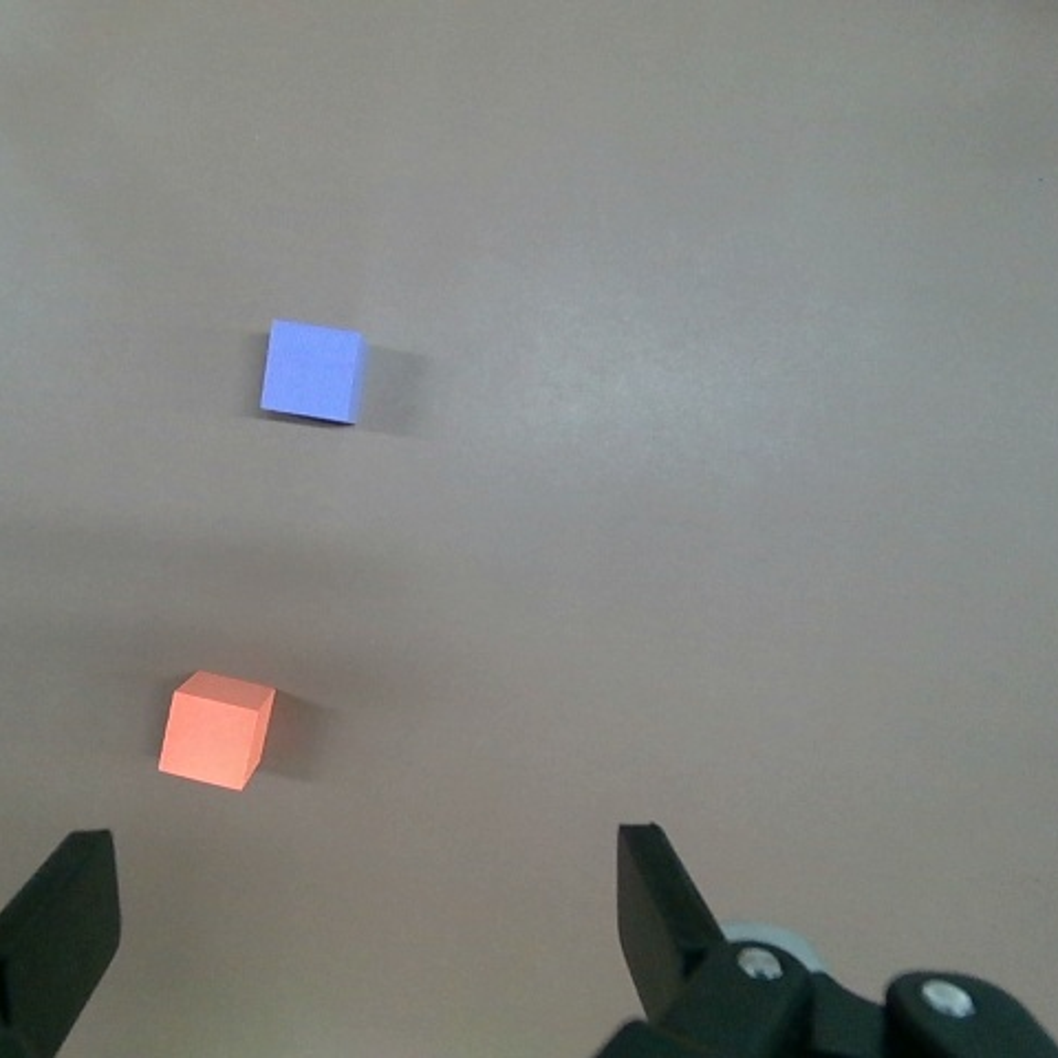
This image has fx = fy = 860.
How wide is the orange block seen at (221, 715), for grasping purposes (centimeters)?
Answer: 6.6 centimeters.
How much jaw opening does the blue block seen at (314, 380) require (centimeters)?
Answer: 6.5 centimeters.
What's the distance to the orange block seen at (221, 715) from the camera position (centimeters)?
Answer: 59.9 centimeters.
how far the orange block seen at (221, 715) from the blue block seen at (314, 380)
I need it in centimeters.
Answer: 24.2 centimeters.
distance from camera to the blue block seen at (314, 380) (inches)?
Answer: 22.4 inches.
